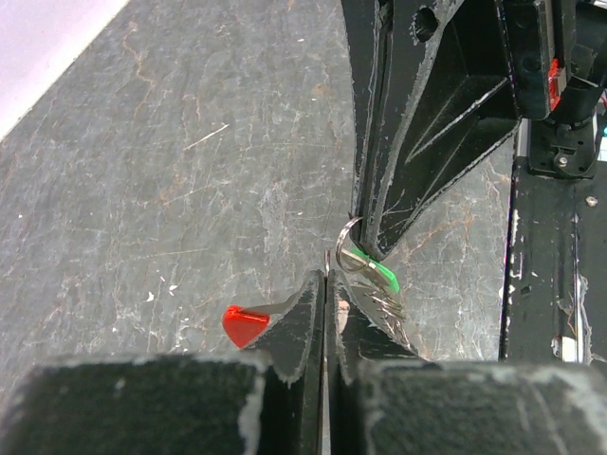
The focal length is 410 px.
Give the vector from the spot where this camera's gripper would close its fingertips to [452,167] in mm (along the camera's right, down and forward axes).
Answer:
(50, -43, 9)

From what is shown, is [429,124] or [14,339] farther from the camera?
[14,339]

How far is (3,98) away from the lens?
647mm

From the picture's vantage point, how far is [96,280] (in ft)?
1.532

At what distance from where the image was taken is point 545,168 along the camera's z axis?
43.8 centimetres

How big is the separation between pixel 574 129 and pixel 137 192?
53.2 cm

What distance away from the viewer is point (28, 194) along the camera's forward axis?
1.826 ft

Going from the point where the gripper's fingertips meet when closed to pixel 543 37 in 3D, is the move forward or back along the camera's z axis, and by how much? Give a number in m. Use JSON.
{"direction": "back", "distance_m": 0.022}

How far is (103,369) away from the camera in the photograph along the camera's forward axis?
0.114 ft

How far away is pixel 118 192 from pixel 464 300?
0.431 meters

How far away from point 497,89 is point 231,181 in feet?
1.318

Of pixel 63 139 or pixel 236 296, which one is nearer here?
pixel 236 296

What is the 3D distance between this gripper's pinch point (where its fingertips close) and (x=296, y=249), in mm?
297

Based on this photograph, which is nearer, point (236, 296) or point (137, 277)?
point (236, 296)

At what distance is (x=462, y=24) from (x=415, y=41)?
2.7 cm

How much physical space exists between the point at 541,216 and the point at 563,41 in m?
0.328

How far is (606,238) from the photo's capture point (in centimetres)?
38.9

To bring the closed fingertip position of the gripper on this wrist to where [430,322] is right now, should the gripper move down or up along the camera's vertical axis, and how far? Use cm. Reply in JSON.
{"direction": "down", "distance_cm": 7.1}

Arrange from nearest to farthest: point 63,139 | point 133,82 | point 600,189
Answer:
point 600,189 < point 63,139 < point 133,82

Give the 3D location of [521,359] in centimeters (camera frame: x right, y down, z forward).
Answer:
(19.2, 11.7, 34.8)

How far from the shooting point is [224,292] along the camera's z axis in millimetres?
433

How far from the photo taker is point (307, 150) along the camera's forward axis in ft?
1.707

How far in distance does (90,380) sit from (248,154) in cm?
51.3

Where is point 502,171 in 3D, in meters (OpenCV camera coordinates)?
(0.229, -0.065, 0.456)

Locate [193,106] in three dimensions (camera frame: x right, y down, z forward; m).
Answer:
(-0.156, -0.174, 0.601)

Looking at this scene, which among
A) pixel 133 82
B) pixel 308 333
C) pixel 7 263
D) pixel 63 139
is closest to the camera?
pixel 308 333

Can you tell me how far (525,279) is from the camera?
0.384 meters
